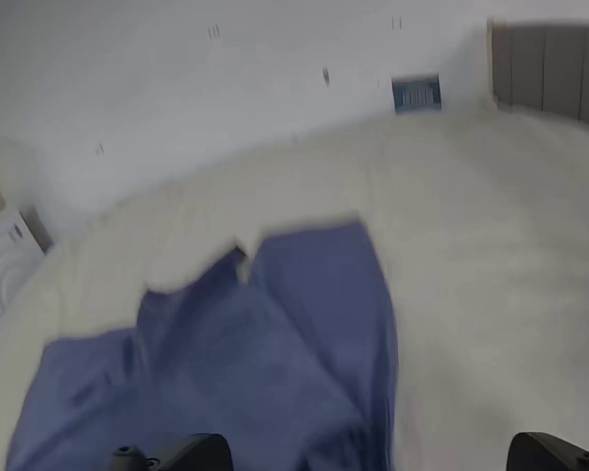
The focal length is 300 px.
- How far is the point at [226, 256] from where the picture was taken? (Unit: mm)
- around 399mm
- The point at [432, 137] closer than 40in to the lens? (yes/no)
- yes
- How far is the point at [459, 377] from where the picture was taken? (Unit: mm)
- around 183mm
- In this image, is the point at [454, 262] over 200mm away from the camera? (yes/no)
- yes
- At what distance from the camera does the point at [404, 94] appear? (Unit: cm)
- around 98.2cm
